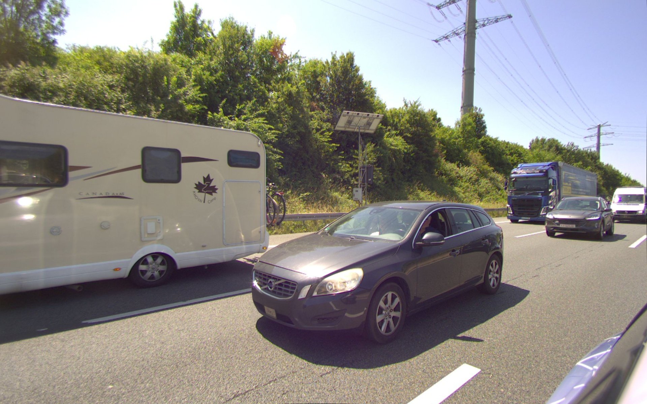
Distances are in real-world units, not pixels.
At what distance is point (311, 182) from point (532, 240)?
528 inches

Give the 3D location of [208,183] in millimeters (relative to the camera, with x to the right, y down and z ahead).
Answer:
(-2031, -263, 6132)

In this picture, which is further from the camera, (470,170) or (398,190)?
(470,170)

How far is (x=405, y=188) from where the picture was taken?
29285 mm

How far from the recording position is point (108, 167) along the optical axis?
5.14 meters

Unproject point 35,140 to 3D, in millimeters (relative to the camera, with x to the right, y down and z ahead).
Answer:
(-3846, -757, 4530)

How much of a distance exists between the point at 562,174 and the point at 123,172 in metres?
25.9

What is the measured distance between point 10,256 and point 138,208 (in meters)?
1.62

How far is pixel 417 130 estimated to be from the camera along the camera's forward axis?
33598mm

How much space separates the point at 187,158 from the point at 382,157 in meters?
22.4

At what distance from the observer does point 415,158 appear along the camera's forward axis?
33876 millimetres

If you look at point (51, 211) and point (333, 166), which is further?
point (333, 166)

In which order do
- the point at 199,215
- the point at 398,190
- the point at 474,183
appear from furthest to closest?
1. the point at 474,183
2. the point at 398,190
3. the point at 199,215

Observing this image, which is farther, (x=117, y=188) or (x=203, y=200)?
(x=203, y=200)

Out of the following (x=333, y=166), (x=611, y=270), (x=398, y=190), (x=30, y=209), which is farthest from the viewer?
(x=398, y=190)

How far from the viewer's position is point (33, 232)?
4536 mm

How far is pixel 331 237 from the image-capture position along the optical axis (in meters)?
4.19

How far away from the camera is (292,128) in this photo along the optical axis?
22095 millimetres

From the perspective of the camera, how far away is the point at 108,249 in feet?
16.8

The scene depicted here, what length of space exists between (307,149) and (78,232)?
1940cm

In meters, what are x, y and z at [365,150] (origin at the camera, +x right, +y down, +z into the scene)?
(3.37, -3.32, 24.36)

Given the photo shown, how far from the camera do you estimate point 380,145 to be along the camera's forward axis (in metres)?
29.6

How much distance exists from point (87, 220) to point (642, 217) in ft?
101
